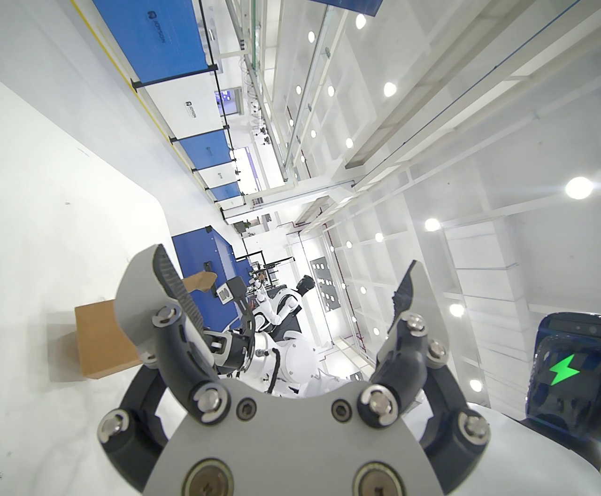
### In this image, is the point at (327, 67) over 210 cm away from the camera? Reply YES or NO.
YES

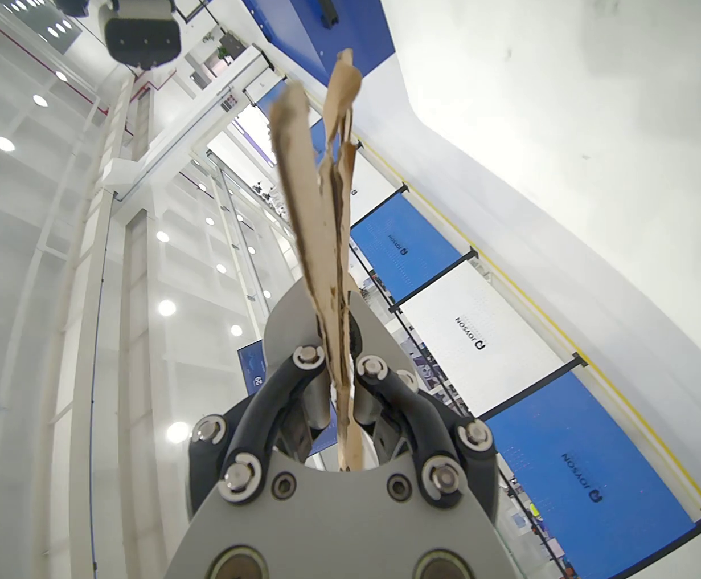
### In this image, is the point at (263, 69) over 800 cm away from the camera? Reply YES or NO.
NO

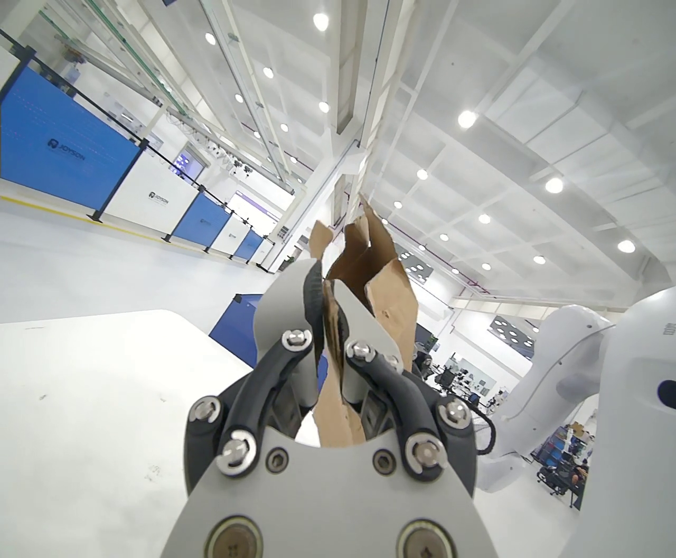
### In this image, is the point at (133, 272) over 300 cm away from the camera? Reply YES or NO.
NO

